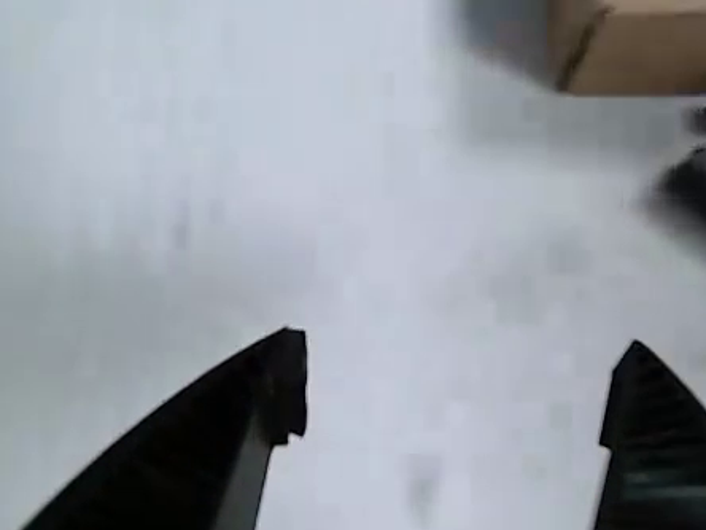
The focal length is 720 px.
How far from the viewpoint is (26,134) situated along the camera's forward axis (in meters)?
0.240

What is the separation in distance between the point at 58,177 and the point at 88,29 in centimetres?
5.5

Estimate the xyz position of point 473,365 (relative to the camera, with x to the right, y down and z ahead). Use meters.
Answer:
(0.035, 0.030, 0.213)

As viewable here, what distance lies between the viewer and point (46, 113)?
9.51 inches

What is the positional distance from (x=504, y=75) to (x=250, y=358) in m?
0.155

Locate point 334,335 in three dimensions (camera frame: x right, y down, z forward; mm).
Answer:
(-6, 21, 217)

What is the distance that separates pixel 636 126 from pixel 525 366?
0.086 meters

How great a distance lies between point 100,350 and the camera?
22.0cm

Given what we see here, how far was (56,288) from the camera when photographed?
226 millimetres

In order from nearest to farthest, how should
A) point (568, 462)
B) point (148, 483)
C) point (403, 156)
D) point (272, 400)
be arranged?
point (148, 483), point (272, 400), point (568, 462), point (403, 156)

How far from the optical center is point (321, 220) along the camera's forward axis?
0.227 meters

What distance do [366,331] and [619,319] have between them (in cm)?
7.5

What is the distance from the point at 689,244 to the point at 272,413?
0.513 ft

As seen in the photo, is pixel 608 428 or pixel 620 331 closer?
pixel 608 428

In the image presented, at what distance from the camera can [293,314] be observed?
220mm

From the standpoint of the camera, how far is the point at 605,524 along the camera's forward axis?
8.5 cm

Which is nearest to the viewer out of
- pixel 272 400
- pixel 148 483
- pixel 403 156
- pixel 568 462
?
pixel 148 483

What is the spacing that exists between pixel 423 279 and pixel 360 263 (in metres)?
0.020

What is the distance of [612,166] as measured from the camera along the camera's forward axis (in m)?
0.227

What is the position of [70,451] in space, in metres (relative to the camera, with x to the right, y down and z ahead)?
(-0.083, 0.055, 0.213)

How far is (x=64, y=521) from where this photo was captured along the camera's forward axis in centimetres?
8.6

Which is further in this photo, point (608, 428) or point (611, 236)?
point (611, 236)

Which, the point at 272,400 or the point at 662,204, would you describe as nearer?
the point at 272,400
